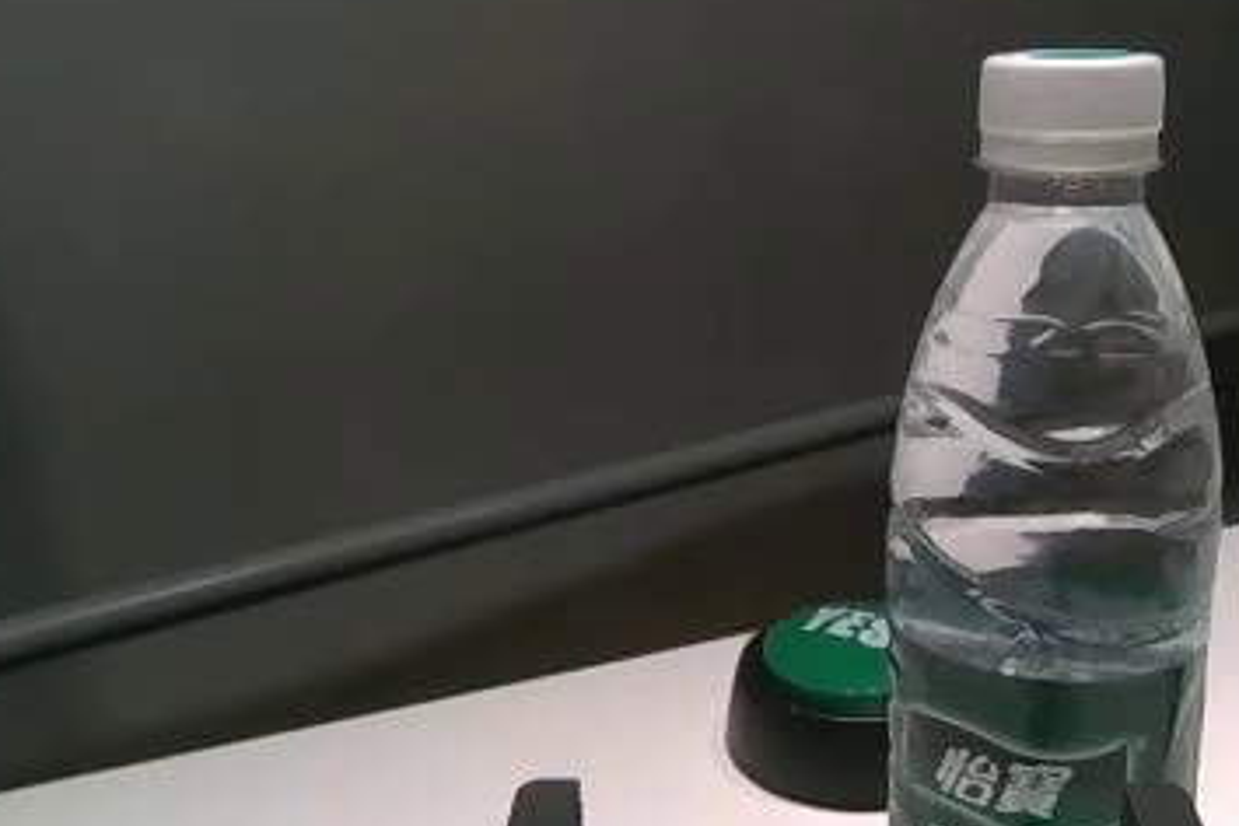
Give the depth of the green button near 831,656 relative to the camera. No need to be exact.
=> 434 millimeters.
